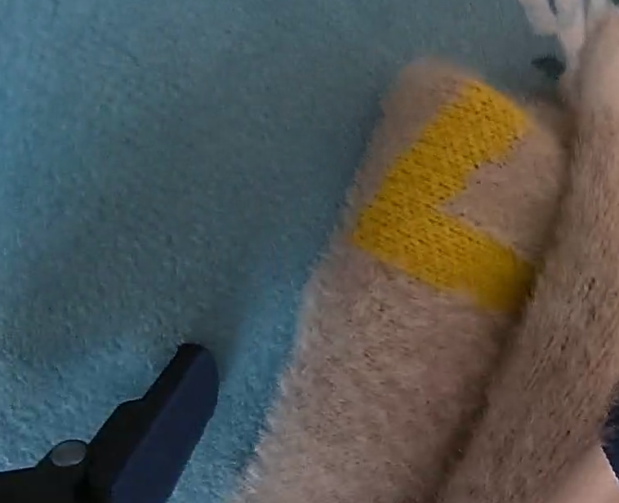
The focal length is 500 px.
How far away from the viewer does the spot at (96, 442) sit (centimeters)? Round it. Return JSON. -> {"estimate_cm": 8}
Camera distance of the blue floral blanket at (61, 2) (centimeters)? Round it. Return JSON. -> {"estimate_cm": 9}
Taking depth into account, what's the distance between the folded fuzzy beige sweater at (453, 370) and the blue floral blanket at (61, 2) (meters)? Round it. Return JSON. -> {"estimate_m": 0.12}
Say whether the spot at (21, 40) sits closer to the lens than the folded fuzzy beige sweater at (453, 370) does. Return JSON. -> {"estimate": true}
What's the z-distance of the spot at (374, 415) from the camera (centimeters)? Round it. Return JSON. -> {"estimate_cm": 11}
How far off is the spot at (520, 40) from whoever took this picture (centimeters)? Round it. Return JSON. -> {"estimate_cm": 15}
